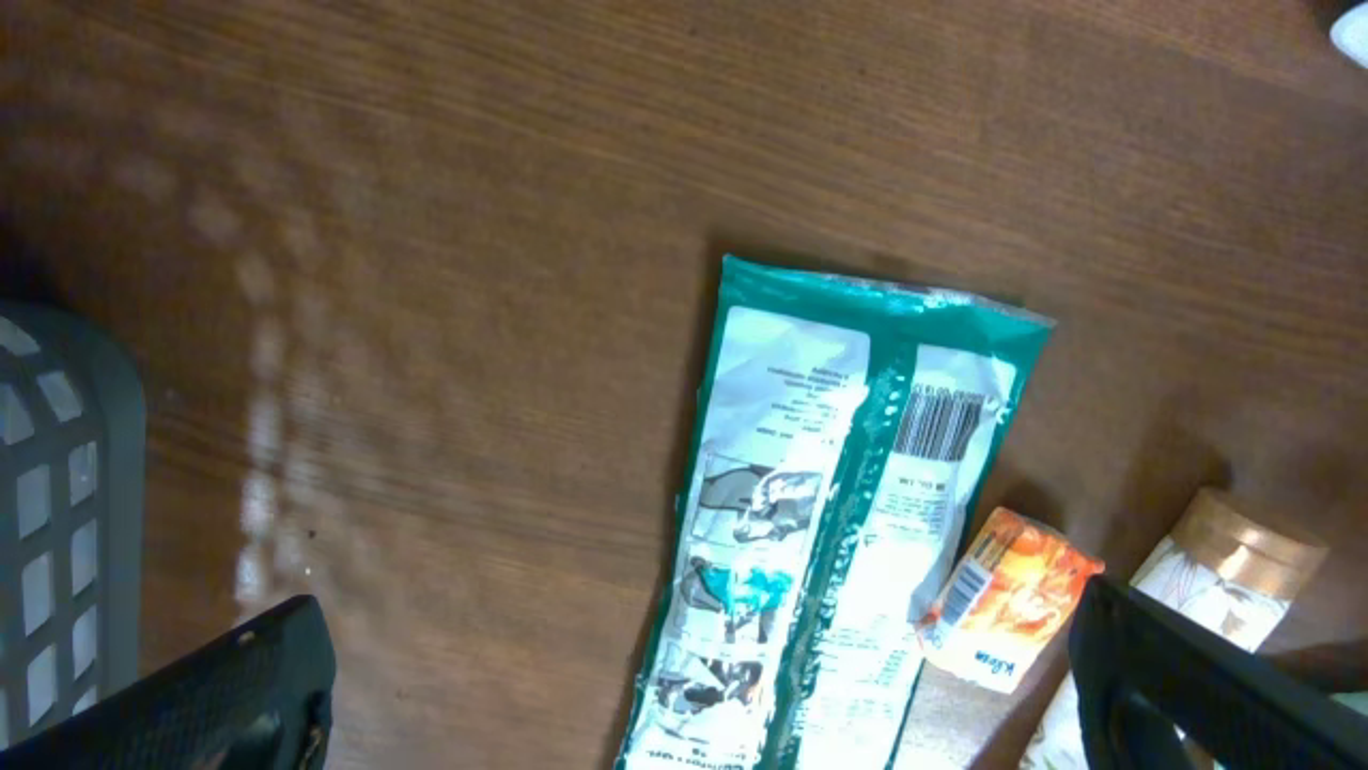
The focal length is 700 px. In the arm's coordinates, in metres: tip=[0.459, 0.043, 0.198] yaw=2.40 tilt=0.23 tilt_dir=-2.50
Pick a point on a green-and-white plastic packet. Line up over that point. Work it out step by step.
Green-and-white plastic packet: pixel (866, 373)
Where the gripper would land: (664, 359)
Offset right in the image ≈ 0.081 m
Offset up in the image ≈ -0.001 m
Image right, in the arm's axes = (cos(yaw), sin(yaw)) = (cos(2.40), sin(2.40)) = (-0.737, 0.675)
Image up, in the arm's axes = (-sin(yaw), cos(yaw)) = (-0.675, -0.737)
Move = offset right * image right + offset up * image up = 0.081 * (-0.737, 0.675) + (-0.001) * (-0.675, -0.737) = (-0.059, 0.055) m
Goal = tip + move = (0.459, 0.043) + (-0.059, 0.055) = (0.400, 0.098) m
Length of the move = sqrt((-0.059)^2 + 0.055^2) = 0.081 m
Lined up already (within 0.02 m)? 0.081 >= 0.02, so no
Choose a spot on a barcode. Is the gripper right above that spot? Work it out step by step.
Barcode: pixel (943, 416)
Where the gripper would land: (664, 359)
Offset right in the image ≈ 0.117 m
Offset up in the image ≈ -0.021 m
Image right, in the arm's axes = (cos(yaw), sin(yaw)) = (cos(2.40), sin(2.40)) = (-0.737, 0.675)
Image up, in the arm's axes = (-sin(yaw), cos(yaw)) = (-0.675, -0.737)
Move = offset right * image right + offset up * image up = 0.117 * (-0.737, 0.675) + (-0.021) * (-0.675, -0.737) = (-0.072, 0.094) m
Goal = tip + move = (0.459, 0.043) + (-0.072, 0.094) = (0.387, 0.137) m
Length of the move = sqrt((-0.072)^2 + 0.094^2) = 0.118 m
Lined up (within 0.02 m)? 0.118 >= 0.02, so no
